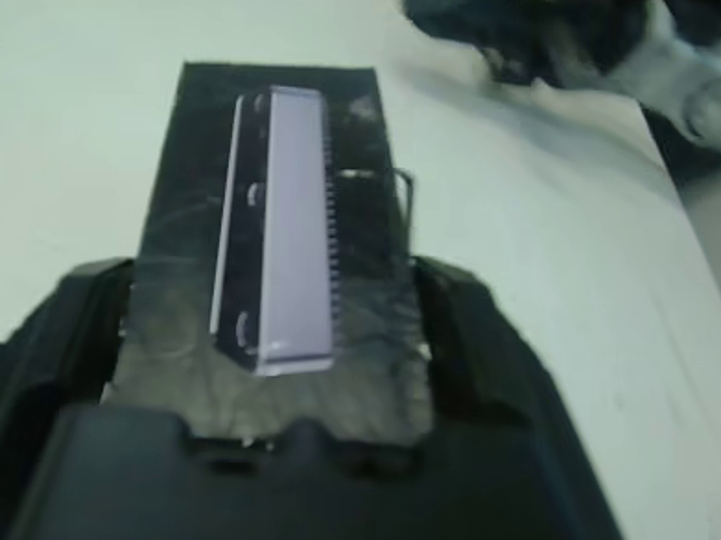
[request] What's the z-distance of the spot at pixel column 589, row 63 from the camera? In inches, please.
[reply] 13.9 in.
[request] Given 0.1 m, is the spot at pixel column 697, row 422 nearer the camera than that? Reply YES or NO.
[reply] NO.
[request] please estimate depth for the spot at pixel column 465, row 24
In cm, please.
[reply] 33.8 cm.
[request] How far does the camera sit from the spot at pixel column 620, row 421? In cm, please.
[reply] 22.7 cm.
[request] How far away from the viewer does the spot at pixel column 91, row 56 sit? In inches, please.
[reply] 8.6 in.
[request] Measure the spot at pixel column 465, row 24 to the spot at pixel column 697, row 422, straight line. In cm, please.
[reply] 23.7 cm.
